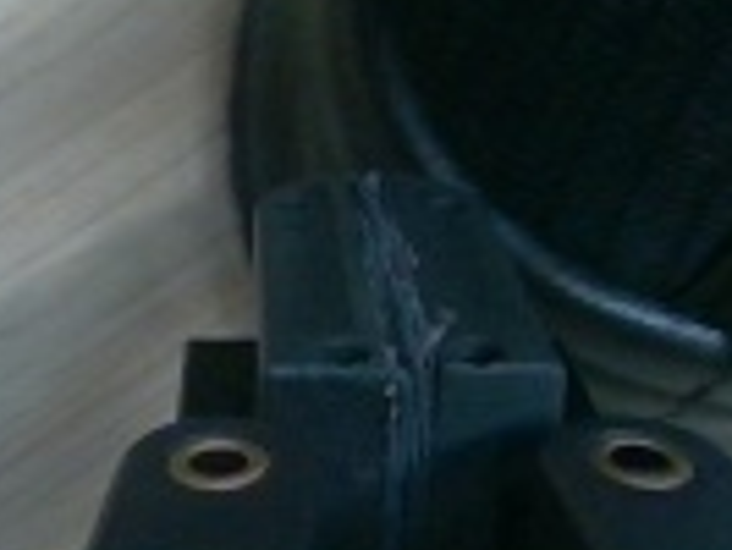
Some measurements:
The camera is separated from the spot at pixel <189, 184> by 14.4 cm.
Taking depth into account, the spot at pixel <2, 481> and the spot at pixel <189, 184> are 4.1 cm apart.
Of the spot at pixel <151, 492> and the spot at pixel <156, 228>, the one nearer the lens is the spot at pixel <151, 492>.
